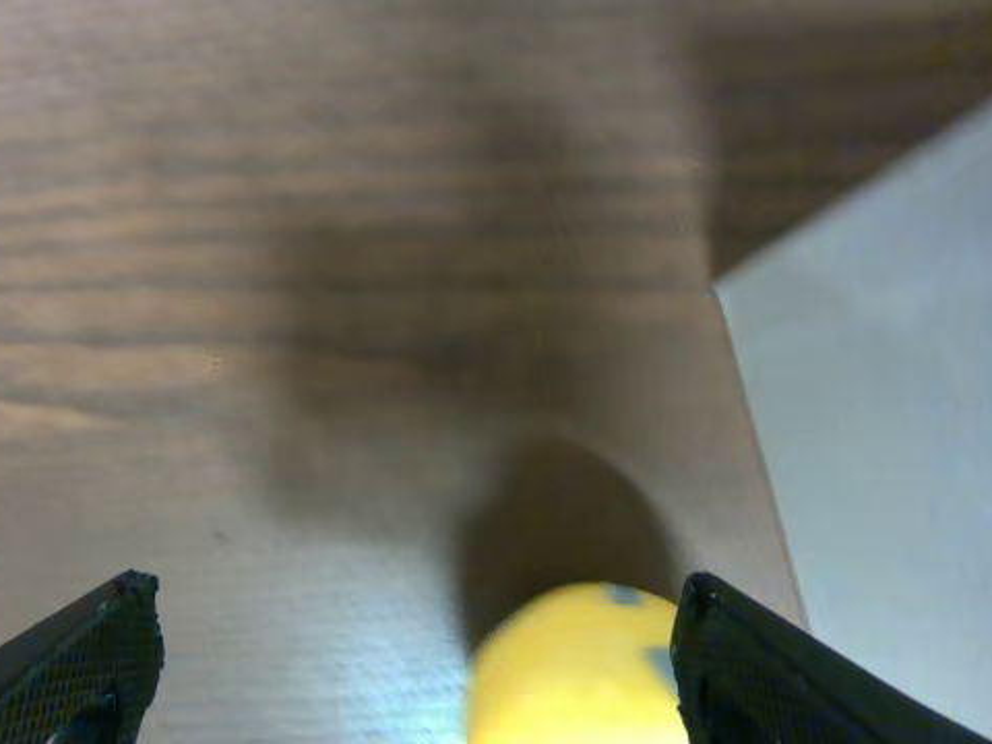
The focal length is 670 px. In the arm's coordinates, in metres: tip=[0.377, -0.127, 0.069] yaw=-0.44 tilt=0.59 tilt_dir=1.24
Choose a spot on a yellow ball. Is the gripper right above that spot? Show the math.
Yellow ball: at (550, 658)
Spot straight below the gripper: (424, 543)
Gap right in the image ≈ 0.029 m
Gap up in the image ≈ -0.021 m
Image right, in the arm's axes = (cos(yaw), sin(yaw)) = (cos(-0.44), sin(-0.44)) = (0.905, -0.426)
Image up, in the arm's axes = (-sin(yaw), cos(yaw)) = (0.426, 0.905)
Move = gap right * image right + gap up * image up = 0.029 * (0.905, -0.426) + (-0.021) * (0.426, 0.905) = (0.017, -0.031) m
Target = tip + move = (0.377, -0.127) + (0.017, -0.031) = (0.394, -0.158) m
Distance to move = sqrt(0.017^2 + (-0.031)^2) = 0.035 m
Lined up (within 0.02 m)? 0.035 >= 0.02, so no
